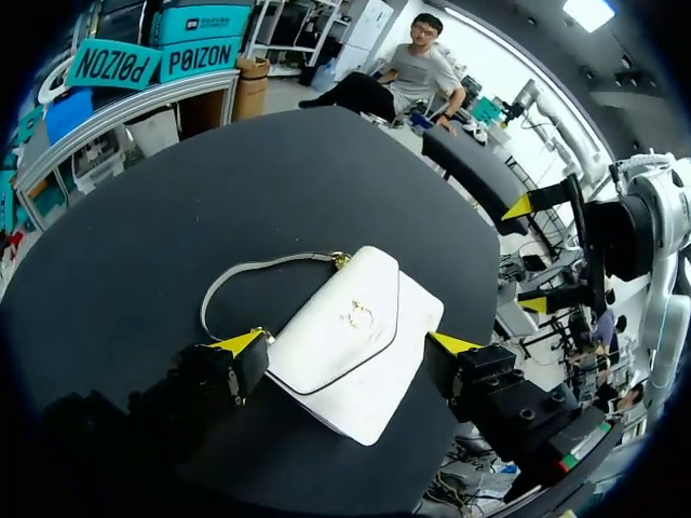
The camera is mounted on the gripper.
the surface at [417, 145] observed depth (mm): 2860
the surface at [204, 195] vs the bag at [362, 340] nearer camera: bag at [362, 340]
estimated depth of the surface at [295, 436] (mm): 181
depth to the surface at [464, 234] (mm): 510
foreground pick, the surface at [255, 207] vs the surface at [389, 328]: surface at [389, 328]
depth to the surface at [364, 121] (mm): 643
